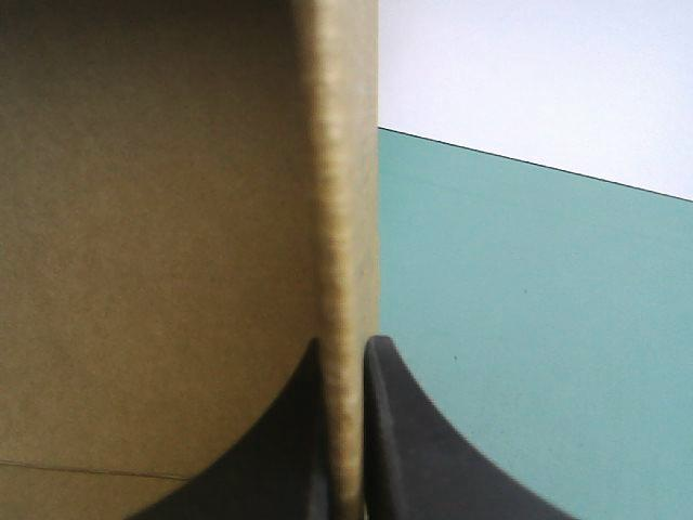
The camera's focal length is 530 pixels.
How far away does pixel [300, 428] sit from the point where this was shot? 8.1 centimeters
How far off is pixel [447, 76] from whoever took this picture? 52.5 centimeters
Which would the camera see as farther away: pixel [381, 375] or pixel [644, 203]? pixel [644, 203]
depth of pixel [545, 233] relative to pixel [580, 381], how much more 6.8 centimeters
What distance separates pixel [494, 104] from the camera? 52.5 centimeters
